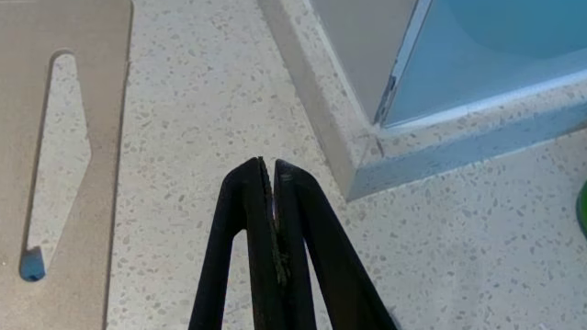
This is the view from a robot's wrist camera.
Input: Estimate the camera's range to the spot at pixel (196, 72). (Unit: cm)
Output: about 37.6 cm
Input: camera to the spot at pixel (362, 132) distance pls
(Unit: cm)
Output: about 31.8 cm
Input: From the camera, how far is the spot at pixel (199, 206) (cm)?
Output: about 32.4 cm
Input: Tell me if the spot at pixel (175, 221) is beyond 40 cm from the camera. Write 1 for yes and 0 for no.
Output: 0
